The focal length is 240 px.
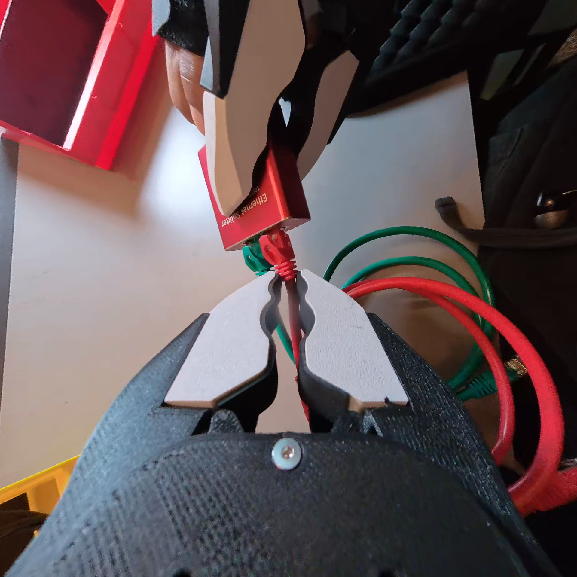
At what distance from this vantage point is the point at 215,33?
0.258 ft

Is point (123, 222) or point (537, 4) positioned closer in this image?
point (537, 4)

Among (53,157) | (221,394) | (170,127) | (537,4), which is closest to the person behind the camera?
(221,394)

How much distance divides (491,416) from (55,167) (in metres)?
0.55

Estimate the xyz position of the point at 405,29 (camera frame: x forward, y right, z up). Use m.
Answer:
(0.187, 0.090, 0.200)

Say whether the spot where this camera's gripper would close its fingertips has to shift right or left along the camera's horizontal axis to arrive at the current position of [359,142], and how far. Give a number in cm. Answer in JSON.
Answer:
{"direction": "right", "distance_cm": 6.2}

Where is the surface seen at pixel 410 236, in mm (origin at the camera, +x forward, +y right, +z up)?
(192, 97, 41)

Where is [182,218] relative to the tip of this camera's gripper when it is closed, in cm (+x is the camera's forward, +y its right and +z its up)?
(11.6, -11.4, 6.6)

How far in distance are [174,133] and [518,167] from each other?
318 mm

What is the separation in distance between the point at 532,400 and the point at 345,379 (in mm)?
171

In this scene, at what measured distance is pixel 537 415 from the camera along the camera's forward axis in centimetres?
15.5

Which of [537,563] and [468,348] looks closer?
[537,563]

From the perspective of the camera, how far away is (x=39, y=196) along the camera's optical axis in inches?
13.18

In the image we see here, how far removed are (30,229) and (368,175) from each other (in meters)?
0.44

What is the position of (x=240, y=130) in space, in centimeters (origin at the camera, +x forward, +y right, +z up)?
(10.1, -2.0, 6.6)

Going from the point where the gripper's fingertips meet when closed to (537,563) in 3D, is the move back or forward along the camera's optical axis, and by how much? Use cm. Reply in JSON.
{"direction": "back", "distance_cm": 10.4}

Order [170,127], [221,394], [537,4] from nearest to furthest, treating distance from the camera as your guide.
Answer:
[221,394]
[537,4]
[170,127]

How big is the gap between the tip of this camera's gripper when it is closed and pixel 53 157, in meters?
0.41

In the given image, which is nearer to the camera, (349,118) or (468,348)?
(468,348)

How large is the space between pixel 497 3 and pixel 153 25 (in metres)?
0.24

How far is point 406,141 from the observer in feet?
0.66

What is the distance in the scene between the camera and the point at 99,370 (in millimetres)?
276

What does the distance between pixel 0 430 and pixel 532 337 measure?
570mm

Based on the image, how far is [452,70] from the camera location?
0.623ft

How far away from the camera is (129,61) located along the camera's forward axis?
0.26m

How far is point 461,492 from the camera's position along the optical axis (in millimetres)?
45

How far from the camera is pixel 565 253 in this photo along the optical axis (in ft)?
0.43
